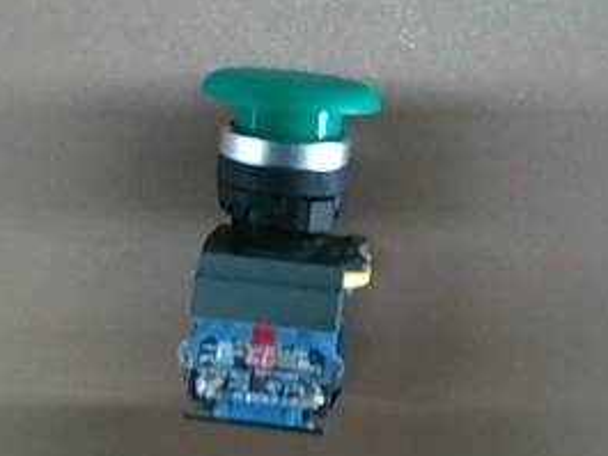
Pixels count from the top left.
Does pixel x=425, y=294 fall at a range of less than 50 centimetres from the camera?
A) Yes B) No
A) Yes
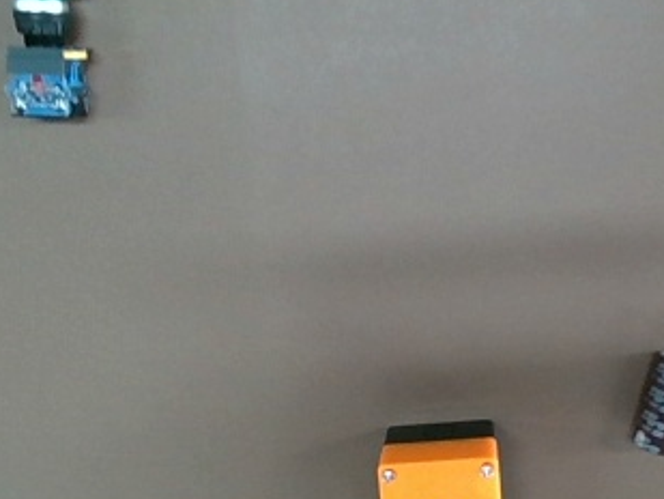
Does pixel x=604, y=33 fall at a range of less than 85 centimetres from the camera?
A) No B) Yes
B) Yes
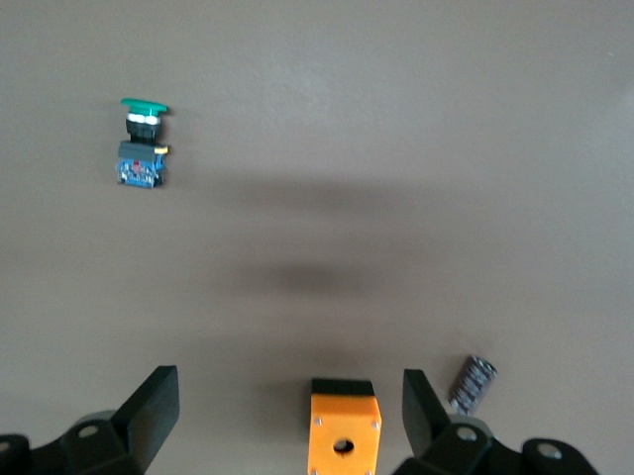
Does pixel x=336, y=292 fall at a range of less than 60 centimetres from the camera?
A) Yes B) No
A) Yes
